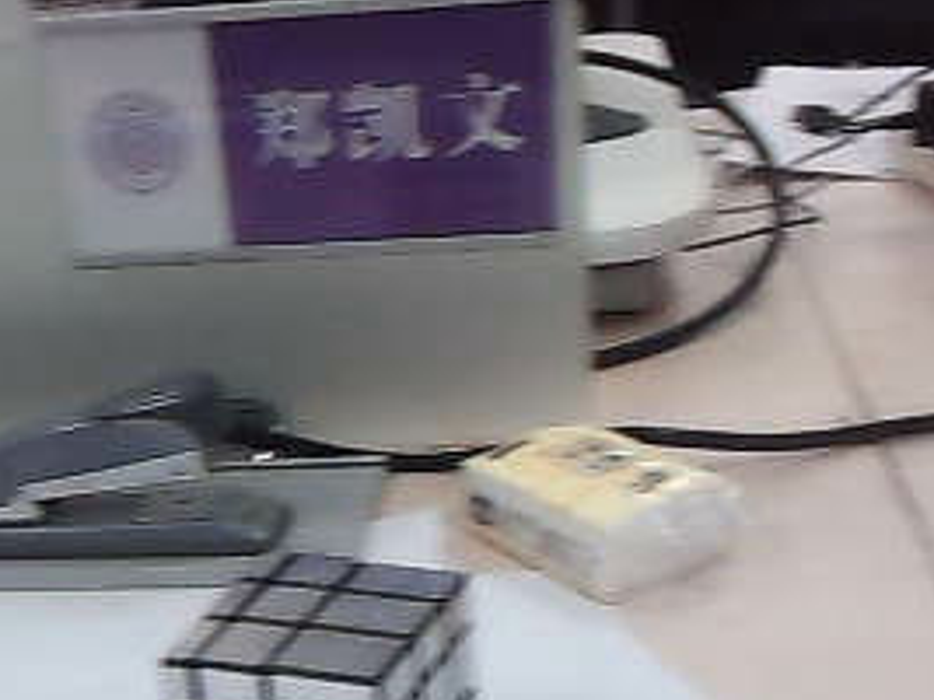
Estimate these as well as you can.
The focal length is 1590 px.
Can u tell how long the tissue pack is 3.1 inches
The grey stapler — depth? 21.7 inches
